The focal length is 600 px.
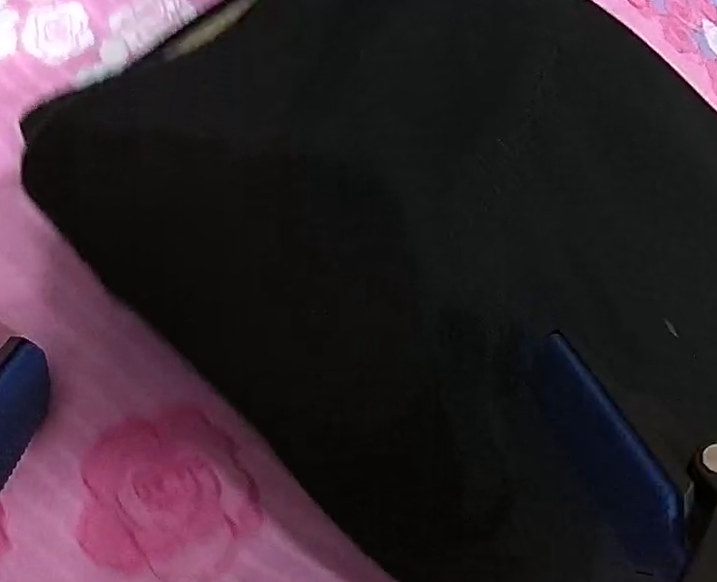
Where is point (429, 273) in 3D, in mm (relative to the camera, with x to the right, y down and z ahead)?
(16, -4, 137)

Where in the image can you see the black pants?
(466, 232)

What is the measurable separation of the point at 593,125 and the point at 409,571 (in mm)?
130

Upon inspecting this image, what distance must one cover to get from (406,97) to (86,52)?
8.9cm

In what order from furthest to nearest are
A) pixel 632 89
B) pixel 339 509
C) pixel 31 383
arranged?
pixel 632 89, pixel 339 509, pixel 31 383

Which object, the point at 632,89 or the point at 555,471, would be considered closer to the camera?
the point at 555,471

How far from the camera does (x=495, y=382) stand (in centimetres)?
13.5

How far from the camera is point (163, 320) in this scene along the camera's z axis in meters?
0.125

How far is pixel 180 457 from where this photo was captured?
0.401ft

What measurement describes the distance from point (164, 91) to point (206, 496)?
9.3cm

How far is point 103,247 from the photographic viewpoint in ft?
0.406

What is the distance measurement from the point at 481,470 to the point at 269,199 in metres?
0.077

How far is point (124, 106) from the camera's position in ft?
0.408

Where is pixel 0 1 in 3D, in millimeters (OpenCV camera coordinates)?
(-105, -81, 136)

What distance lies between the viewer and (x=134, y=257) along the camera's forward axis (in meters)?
0.124

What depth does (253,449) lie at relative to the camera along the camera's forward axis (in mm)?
129

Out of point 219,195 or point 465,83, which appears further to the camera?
point 465,83

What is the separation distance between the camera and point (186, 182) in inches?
4.86
